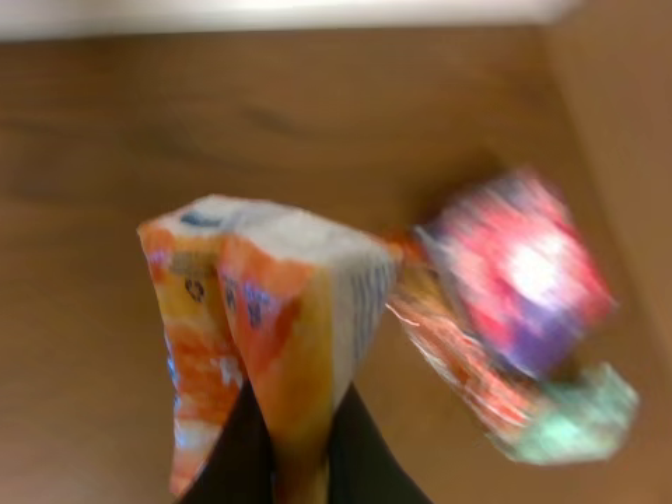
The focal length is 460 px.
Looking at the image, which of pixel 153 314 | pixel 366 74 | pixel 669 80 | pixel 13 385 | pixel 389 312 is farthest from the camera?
pixel 669 80

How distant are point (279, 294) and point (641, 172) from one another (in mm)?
540

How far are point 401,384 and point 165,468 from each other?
7.15 inches

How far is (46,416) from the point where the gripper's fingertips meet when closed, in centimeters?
21.6

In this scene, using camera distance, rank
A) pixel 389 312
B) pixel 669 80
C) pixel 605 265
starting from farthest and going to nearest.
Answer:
pixel 605 265, pixel 669 80, pixel 389 312

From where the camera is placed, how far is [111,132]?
28.4cm

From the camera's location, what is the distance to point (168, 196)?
0.969 ft

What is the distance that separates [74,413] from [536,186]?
14.99 inches

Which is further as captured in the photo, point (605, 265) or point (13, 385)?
point (605, 265)

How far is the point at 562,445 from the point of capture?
0.375 m

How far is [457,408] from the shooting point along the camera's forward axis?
382 millimetres

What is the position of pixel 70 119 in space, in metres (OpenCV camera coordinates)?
(-0.170, -0.085, 0.273)

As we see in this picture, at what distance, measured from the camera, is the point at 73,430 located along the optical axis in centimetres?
24.3

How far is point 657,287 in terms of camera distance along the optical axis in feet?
1.699

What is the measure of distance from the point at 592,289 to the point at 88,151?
1.312 ft

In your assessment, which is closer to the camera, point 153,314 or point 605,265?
point 153,314

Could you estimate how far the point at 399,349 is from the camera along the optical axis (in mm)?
365

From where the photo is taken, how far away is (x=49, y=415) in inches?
9.38

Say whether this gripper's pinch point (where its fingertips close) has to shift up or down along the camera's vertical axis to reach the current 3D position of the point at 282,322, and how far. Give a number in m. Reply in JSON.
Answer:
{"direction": "up", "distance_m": 0.023}

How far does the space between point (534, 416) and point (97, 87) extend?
1.278 ft

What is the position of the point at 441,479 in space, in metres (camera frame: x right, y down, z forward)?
(0.081, 0.176, 0.361)

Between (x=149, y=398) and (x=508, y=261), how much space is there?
0.272 meters

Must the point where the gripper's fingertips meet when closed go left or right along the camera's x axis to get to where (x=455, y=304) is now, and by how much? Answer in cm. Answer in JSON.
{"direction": "right", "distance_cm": 9.9}

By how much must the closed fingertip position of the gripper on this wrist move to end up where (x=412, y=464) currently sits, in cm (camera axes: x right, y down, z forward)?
(6.7, 12.6, 25.6)

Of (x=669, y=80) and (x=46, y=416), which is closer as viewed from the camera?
(x=46, y=416)

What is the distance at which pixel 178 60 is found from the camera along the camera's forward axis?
1.043 ft

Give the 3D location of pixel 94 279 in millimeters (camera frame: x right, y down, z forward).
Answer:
(-148, 17, 263)
